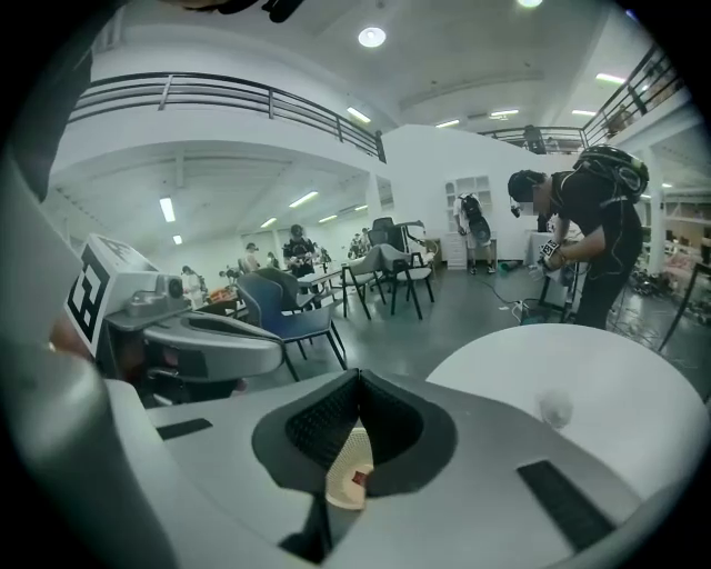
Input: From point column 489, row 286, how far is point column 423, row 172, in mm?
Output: It comes to 3083 millimeters.
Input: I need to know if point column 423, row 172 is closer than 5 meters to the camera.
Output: yes
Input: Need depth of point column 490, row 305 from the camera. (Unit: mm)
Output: I'd say 1677 millimeters.
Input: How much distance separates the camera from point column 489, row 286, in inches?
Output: The camera is 85.6 inches from point column 489, row 286.
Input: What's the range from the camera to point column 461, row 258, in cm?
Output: It's roughly 323.4 centimeters from the lens.
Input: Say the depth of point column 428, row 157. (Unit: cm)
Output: Its depth is about 329.0 centimeters.
